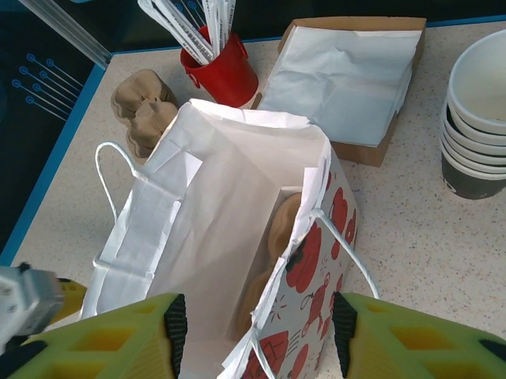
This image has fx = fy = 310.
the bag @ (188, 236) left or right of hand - left
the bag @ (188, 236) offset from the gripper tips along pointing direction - 7.0 in
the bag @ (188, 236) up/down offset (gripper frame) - 3.8 in down
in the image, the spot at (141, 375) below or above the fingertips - below
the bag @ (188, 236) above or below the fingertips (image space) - above
